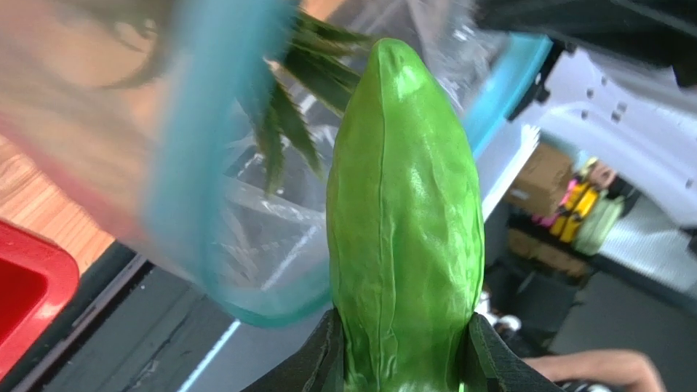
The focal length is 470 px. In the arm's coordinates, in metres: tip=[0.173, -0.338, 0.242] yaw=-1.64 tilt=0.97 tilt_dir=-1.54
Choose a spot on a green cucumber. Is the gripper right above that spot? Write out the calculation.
Green cucumber: pixel (404, 210)
Spot straight below the gripper: (44, 109)
Error right in the picture ~ -0.003 m
Error up in the picture ~ 0.047 m (measured parallel to the ground, though from here the point appears below the landing spot)
Picture right, in the arm's axes = (cos(yaw), sin(yaw)) = (cos(-1.64), sin(-1.64)) = (-0.069, -0.998)
Picture up, in the arm's axes = (-sin(yaw), cos(yaw)) = (0.998, -0.069)
Move = error right * picture right + error up * picture up = -0.003 * (-0.069, -0.998) + 0.047 * (0.998, -0.069) = (0.047, 0.000) m
New position = tip + move = (0.173, -0.338) + (0.047, 0.000) = (0.220, -0.338) m
Distance to move = sqrt(0.047**2 + 0.000**2) = 0.047 m
Lined up (within 0.02 m)? 0.047 >= 0.02, so no
